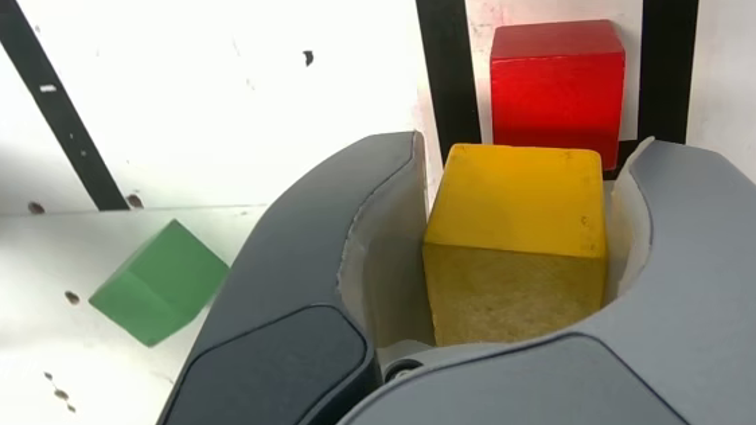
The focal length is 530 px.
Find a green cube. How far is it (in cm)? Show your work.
Pixel: (160, 280)
Opposite edges: (132, 257), (192, 318)
Size in pixels = sqrt((192 - 132)^2 + (318 - 257)^2) = 86 px
True size: about 4.0 cm
Depth = focal length * true size / size in pixels = 530 * 4.0 / 86 = 24.7 cm
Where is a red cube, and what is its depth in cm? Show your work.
Pixel: (557, 85)
Opposite edges: (490, 94), (623, 94)
Size in pixels = 623 - 490 = 133 px
True size: about 4.0 cm
Depth = focal length * true size / size in pixels = 530 * 4.0 / 133 = 15.9 cm
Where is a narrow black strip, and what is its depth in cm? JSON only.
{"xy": [53, 90], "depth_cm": 24.2}
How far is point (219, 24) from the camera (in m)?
0.211
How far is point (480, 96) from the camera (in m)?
0.209
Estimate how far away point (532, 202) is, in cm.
11.7
